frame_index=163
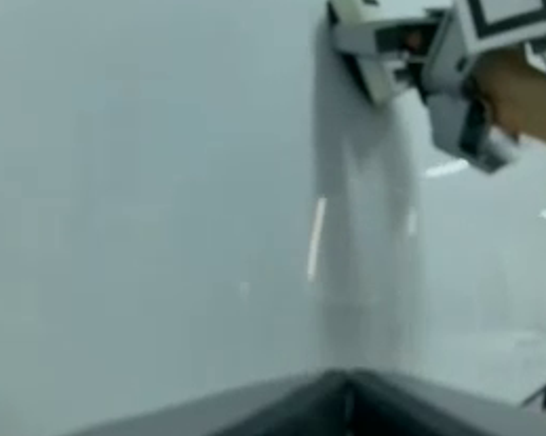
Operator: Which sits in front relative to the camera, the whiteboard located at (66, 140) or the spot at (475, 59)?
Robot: spot at (475, 59)
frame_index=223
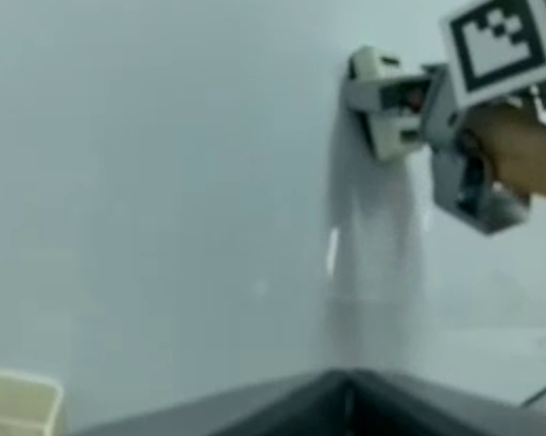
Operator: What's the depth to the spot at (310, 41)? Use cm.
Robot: 28.8
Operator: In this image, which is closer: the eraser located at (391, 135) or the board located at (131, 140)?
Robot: board
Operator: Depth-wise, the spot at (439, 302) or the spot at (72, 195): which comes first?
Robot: spot at (72, 195)
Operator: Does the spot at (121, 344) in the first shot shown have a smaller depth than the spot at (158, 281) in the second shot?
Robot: yes
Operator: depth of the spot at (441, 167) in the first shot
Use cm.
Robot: 35.3
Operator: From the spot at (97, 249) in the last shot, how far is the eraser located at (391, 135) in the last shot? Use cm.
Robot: 25.3
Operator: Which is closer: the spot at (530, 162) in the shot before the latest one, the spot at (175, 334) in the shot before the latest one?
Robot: spot at (175, 334) in the shot before the latest one
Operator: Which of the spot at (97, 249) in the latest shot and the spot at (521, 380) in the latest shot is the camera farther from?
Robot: spot at (521, 380) in the latest shot
